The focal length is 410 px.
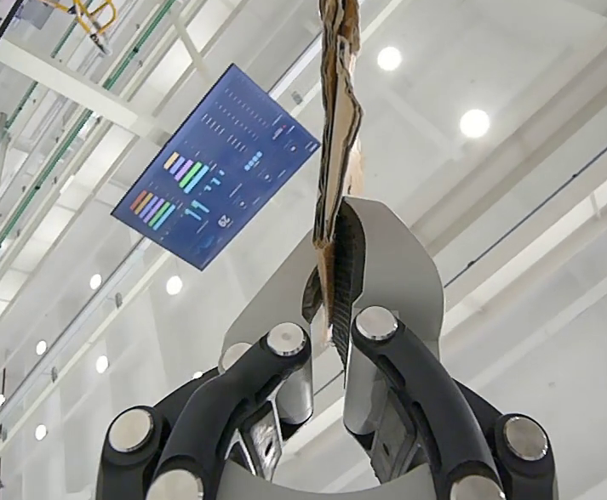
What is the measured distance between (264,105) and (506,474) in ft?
7.778

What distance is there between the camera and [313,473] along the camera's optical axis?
483.5 cm

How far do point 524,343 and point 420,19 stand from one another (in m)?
3.422

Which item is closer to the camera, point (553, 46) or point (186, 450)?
point (186, 450)

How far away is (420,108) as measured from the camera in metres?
3.846

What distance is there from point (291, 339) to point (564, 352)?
4.414 metres

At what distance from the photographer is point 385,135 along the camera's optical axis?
4.015m

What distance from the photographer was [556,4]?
326.8cm

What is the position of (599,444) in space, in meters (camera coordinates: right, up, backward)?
(2.538, -1.721, -3.354)

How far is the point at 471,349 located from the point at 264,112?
10.713 feet

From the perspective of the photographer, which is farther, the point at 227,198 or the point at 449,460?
the point at 227,198

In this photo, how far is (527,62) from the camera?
336.5 centimetres

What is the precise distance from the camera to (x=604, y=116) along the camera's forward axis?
3375 mm

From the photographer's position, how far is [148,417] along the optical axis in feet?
0.264

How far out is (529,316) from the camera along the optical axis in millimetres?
3913

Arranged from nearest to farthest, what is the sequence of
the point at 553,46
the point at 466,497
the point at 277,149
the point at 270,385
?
the point at 466,497 < the point at 270,385 < the point at 277,149 < the point at 553,46

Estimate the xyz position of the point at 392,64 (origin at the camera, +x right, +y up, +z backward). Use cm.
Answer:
(83.6, 189.3, -402.7)

